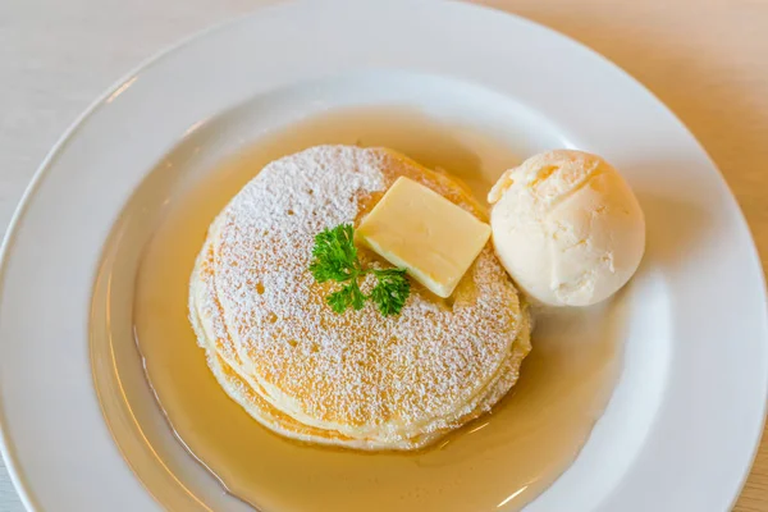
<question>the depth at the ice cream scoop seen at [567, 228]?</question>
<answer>274mm.</answer>
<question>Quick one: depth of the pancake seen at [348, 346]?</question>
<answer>278mm.</answer>
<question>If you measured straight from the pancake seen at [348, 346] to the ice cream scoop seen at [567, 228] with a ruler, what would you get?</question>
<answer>82mm.</answer>
